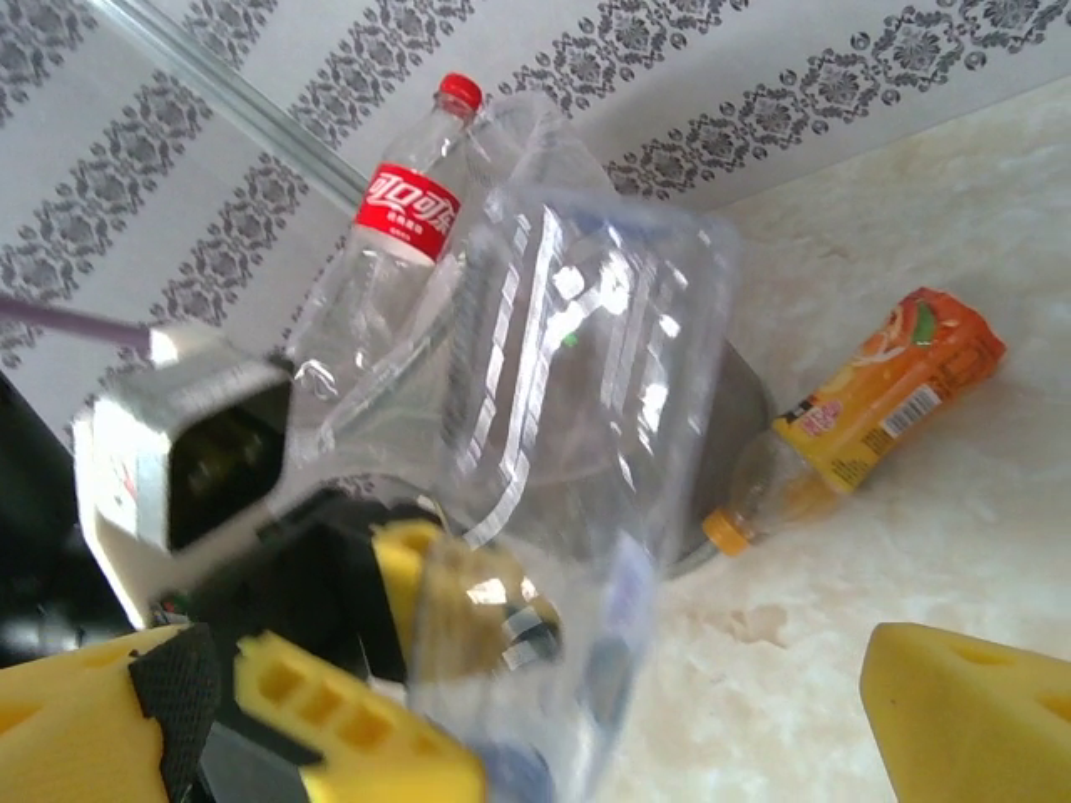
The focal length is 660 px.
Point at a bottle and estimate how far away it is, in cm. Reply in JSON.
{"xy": [934, 347], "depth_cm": 36.9}
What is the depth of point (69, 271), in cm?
68.6
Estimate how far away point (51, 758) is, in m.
0.06
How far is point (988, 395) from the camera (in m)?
0.39
